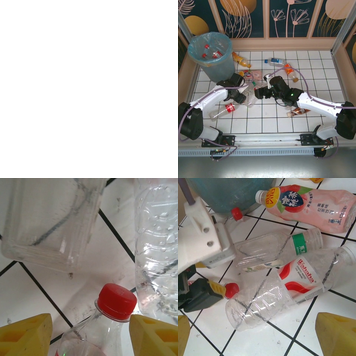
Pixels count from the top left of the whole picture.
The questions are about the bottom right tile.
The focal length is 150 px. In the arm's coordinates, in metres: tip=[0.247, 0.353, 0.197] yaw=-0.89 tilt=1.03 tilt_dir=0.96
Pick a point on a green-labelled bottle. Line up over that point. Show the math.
Green-labelled bottle: pixel (279, 250)
Going straight down, the gripper lands at: (299, 337)
Error right in the picture ≈ -0.009 m
Error up in the picture ≈ 0.156 m
Picture right, in the arm's axes = (cos(yaw), sin(yaw)) = (cos(-0.89), sin(-0.89)) = (0.629, -0.777)
Picture up, in the arm's axes = (-sin(yaw), cos(yaw)) = (0.777, 0.629)
Move = error right · picture right + error up · picture up = -0.009 · (0.629, -0.777) + 0.156 · (0.777, 0.629) = (0.116, 0.105) m
Goal = tip + move = (0.247, 0.353) + (0.116, 0.105) = (0.363, 0.458) m
Distance to move = √(0.116² + 0.105²) = 0.156 m
Lined up to begin with (within 0.02 m)? 0.156 ≥ 0.02, so no
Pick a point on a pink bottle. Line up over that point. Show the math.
Pink bottle: pixel (309, 201)
Going straight down, the gripper lands at: (299, 337)
Error right in the picture ≈ 0.065 m
Error up in the picture ≈ 0.214 m
Picture right, in the arm's axes = (cos(yaw), sin(yaw)) = (cos(-0.89), sin(-0.89)) = (0.629, -0.777)
Picture up, in the arm's axes = (-sin(yaw), cos(yaw)) = (0.777, 0.629)
Move = error right · picture right + error up · picture up = 0.065 · (0.629, -0.777) + 0.214 · (0.777, 0.629) = (0.207, 0.084) m
Goal = tip + move = (0.247, 0.353) + (0.207, 0.084) = (0.454, 0.437) m
Distance to move = √(0.207² + 0.084²) = 0.223 m
Lined up to begin with (within 0.02 m)? 0.223 ≥ 0.02, so no
